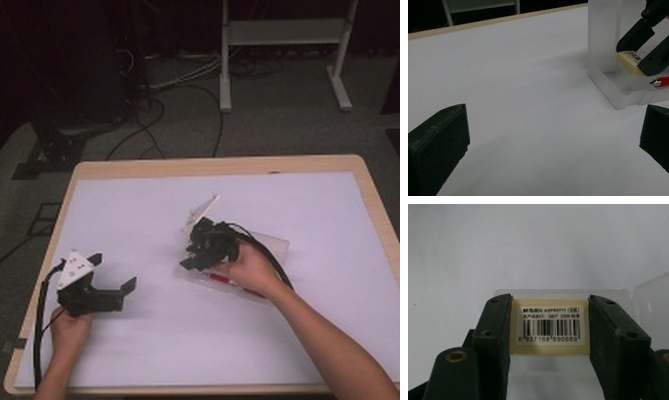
<question>Give me the range from the camera to point (649,224). Tell me briefly.</question>
<answer>17.4 centimeters or so.</answer>
<question>The cream eraser at pixel (551,328) is how far from the camera? Tell me briefly.</question>
<answer>Its depth is about 8.5 centimeters.</answer>
<question>Do you think point (534,394) or point (513,309) is closer to the camera? Tell me briefly.</question>
<answer>I'd say point (513,309).</answer>
<question>Find the distance between point (511,352) and the camera. Tell me briefly.</question>
<answer>About 8.4 centimeters from the camera.</answer>
